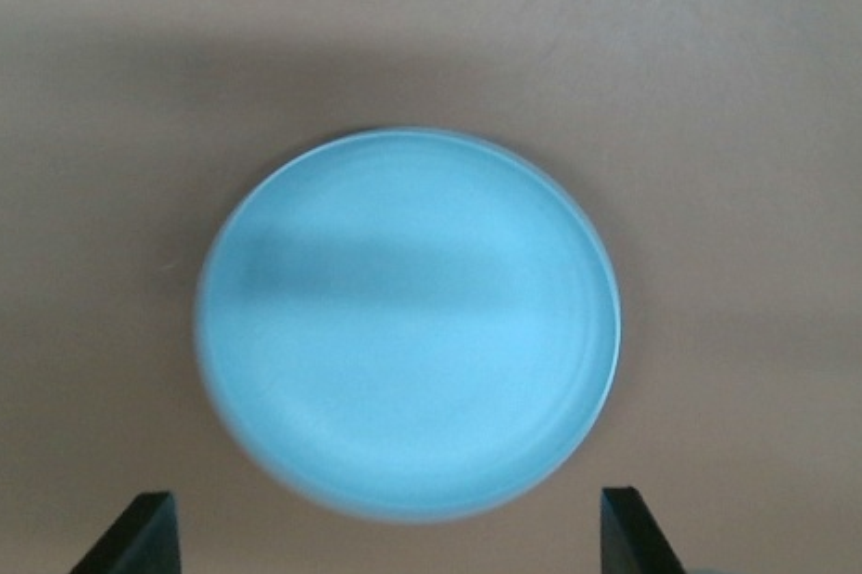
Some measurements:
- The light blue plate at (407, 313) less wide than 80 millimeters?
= Nope
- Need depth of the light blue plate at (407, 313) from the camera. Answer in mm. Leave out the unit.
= 357
